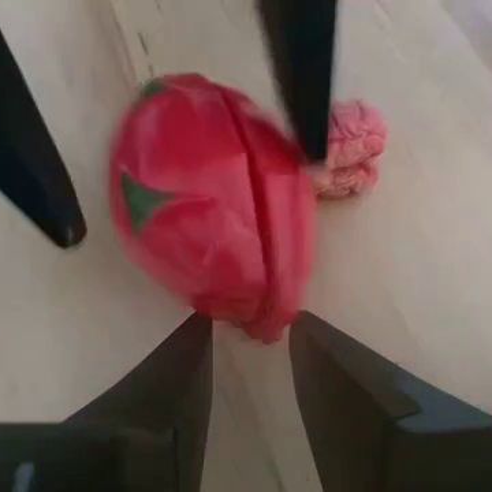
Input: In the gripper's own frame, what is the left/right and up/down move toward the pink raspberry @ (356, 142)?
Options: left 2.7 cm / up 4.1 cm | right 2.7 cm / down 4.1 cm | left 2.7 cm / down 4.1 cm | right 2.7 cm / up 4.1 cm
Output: right 2.7 cm / up 4.1 cm
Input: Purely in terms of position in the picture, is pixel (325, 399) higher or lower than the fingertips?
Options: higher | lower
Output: lower
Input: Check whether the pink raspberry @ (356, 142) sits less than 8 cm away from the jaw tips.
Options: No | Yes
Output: Yes
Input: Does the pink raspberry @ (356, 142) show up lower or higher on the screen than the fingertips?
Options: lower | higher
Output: higher
